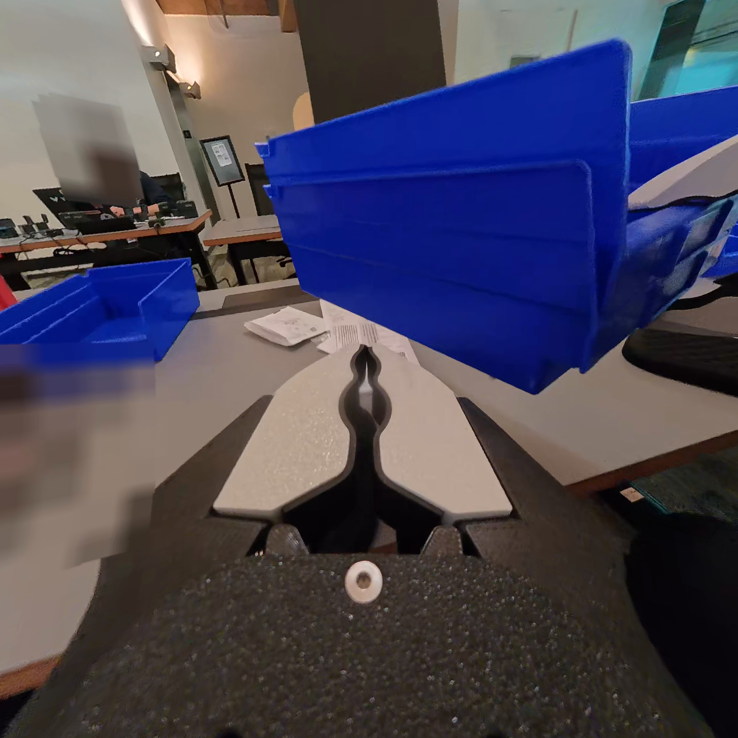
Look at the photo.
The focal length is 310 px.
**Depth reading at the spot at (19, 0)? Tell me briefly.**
The depth is 288.6cm.

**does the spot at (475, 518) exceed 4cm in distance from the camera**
yes

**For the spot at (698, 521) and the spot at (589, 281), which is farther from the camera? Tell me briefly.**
The spot at (698, 521) is the farther one.

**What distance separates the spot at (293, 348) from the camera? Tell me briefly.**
Depth: 51.5cm.

